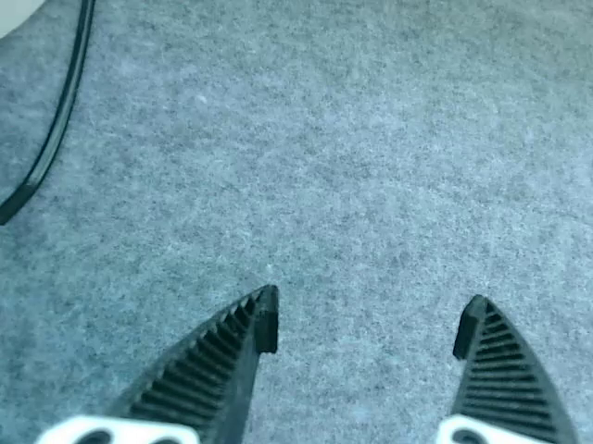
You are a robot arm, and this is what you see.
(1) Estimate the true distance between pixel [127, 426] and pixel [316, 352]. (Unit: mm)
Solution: 91
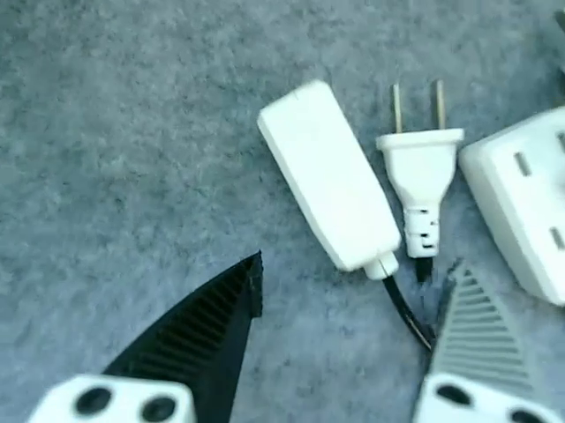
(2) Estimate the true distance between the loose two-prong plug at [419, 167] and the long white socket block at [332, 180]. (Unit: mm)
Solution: 26
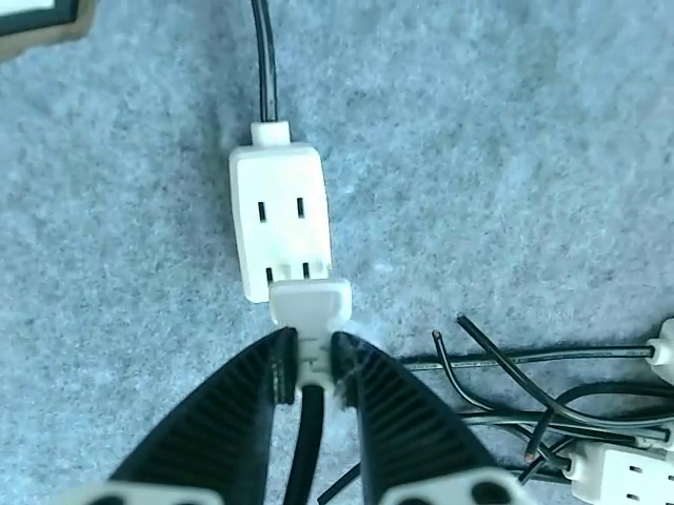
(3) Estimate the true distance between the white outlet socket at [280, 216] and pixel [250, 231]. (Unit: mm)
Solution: 10
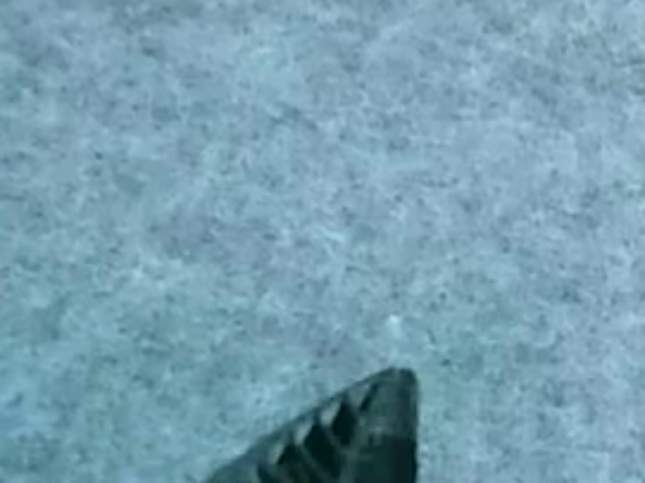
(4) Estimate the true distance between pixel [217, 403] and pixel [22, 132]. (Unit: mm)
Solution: 52
